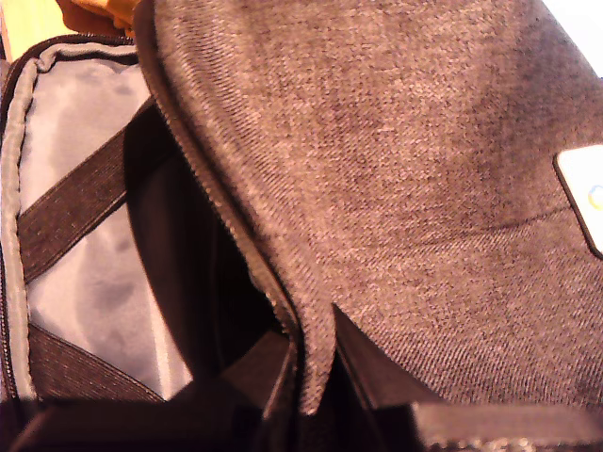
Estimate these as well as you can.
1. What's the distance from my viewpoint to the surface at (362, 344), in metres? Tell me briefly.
The surface at (362, 344) appears at a camera distance of 0.101 metres.
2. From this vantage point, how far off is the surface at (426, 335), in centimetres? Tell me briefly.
The surface at (426, 335) sits 14.9 centimetres from the camera.
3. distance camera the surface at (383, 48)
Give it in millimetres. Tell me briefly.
Seen from the camera, the surface at (383, 48) lies at a depth of 182 millimetres.
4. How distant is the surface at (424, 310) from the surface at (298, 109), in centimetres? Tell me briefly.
From the surface at (298, 109) to the surface at (424, 310) it is 8.5 centimetres.
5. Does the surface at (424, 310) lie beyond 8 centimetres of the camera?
yes
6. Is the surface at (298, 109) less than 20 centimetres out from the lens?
yes
